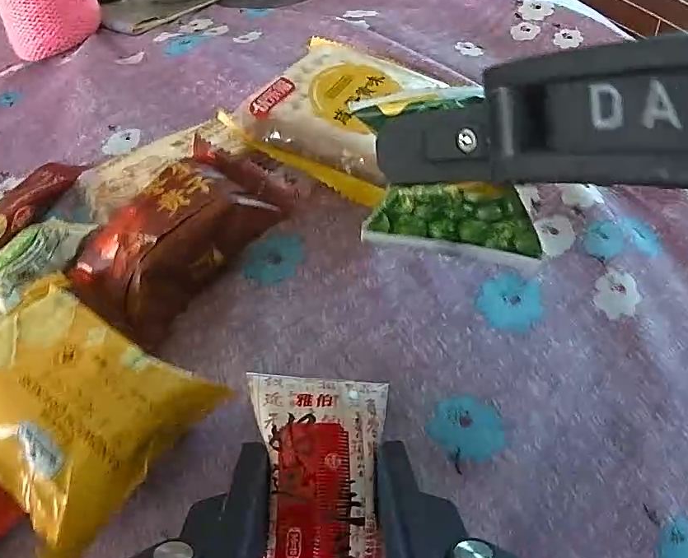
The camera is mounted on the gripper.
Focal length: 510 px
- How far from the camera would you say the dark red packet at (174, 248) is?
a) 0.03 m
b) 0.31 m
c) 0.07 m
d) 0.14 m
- d
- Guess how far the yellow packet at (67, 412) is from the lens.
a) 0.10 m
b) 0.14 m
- a
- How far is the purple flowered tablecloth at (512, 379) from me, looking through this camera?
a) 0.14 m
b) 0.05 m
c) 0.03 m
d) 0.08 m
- a
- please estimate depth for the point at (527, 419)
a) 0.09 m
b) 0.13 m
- b
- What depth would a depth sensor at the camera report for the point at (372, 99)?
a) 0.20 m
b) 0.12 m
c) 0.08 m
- a
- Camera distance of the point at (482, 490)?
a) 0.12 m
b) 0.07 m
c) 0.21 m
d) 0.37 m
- a
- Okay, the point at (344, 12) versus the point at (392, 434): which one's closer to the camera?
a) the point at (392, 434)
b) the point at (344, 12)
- a
